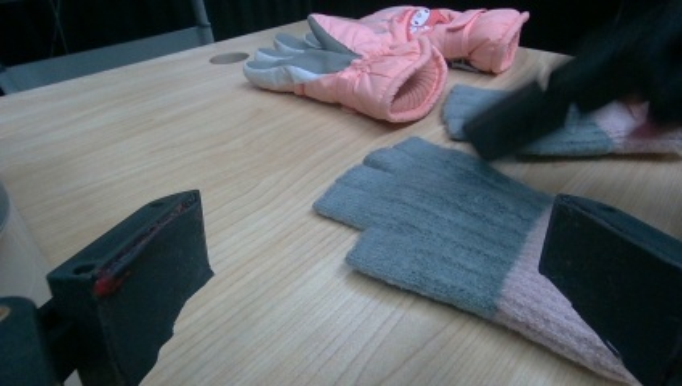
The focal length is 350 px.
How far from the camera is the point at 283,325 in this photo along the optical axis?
0.143 m

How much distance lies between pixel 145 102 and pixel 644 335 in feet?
1.281

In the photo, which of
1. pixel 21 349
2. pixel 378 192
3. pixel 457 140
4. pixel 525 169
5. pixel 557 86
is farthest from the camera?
pixel 457 140

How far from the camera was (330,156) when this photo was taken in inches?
9.62

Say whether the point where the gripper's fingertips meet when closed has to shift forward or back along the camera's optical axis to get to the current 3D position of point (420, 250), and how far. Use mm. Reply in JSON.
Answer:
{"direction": "forward", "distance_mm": 46}

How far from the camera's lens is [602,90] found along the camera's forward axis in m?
0.116

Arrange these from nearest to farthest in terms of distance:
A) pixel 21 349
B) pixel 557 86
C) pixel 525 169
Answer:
pixel 21 349, pixel 557 86, pixel 525 169

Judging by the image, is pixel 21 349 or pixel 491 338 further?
pixel 491 338

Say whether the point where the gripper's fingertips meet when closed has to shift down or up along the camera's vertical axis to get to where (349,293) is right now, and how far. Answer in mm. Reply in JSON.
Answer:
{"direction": "down", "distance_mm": 37}

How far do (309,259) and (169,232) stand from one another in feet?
0.322

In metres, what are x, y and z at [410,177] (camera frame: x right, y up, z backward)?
(0.040, 0.009, -0.202)

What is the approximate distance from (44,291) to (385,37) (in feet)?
1.033

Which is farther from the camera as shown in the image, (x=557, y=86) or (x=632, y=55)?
(x=557, y=86)

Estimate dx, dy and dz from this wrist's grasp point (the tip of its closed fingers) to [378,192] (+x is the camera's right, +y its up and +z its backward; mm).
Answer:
(12, 8, -83)

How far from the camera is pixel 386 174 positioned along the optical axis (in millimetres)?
210

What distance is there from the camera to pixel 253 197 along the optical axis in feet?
0.697

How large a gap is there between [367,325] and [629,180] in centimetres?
18.8

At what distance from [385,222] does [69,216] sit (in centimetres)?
18.5

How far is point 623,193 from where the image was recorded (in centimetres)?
20.0

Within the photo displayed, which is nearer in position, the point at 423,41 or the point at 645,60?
the point at 645,60

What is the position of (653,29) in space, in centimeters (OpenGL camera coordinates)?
(9.6, 5.0, -10.7)

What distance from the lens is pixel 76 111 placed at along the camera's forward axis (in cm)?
33.0

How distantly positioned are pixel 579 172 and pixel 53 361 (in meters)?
0.257

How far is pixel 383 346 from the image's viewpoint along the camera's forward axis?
0.134 metres

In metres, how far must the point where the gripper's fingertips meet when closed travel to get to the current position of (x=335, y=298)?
0.056

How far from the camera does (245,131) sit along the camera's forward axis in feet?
0.927

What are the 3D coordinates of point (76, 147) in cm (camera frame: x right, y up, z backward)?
(-20.9, 3.7, -27.4)
